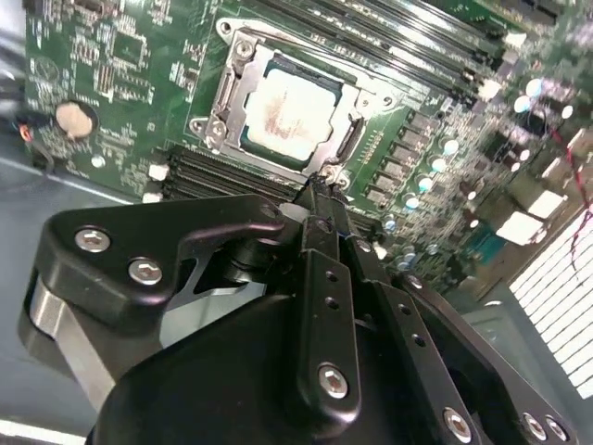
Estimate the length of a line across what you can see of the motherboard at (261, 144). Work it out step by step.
True size ≈ 31.4 cm
Opposite edges: (44, 144), (586, 144)
Apparent size = 586 − 44 = 542 px
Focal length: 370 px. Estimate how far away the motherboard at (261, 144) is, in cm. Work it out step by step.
Distance = focal length × true size ÷ apparent size = 370 × 31.4 ÷ 542 = 21.4 cm
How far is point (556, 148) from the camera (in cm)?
20.5
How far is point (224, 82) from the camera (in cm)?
19.5
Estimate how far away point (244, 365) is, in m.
0.066
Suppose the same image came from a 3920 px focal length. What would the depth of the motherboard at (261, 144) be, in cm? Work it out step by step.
Distance = focal length × true size ÷ apparent size = 3920 × 31.4 ÷ 542 = 227.1 cm
